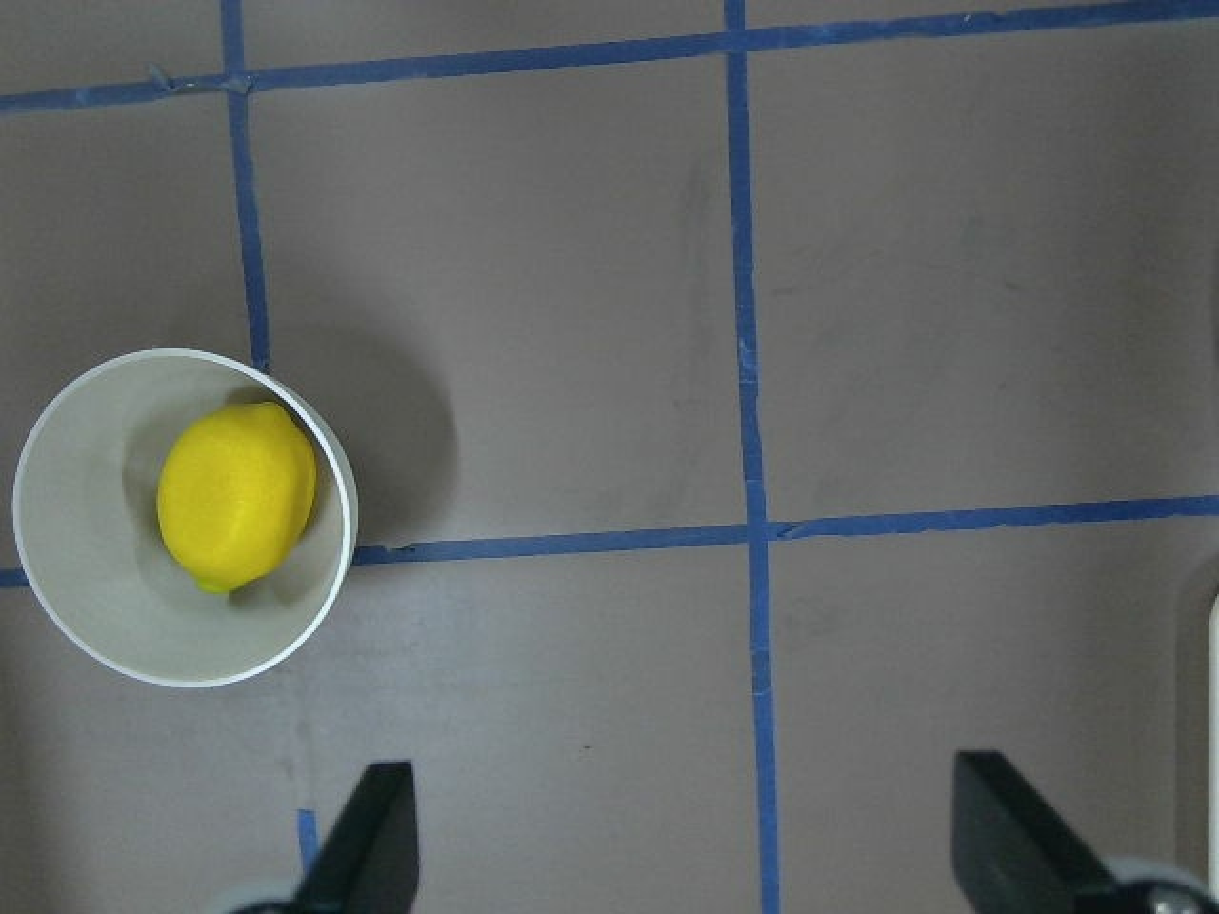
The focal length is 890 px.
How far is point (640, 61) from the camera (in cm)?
42.6
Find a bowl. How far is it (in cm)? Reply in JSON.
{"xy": [115, 617], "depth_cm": 41.3}
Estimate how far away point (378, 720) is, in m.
0.47
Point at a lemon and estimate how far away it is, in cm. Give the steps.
Position in the image: (237, 494)
Opposite edges: (180, 436), (292, 547)
Span in pixels = √((292 − 180)² + (547 − 436)²) = 158 px
Actual span ≈ 7.2 cm
Distance from the camera = focal length × actual span ÷ span in pixels = 890 × 7.2 ÷ 158 = 40.6 cm
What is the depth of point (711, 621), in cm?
45.9
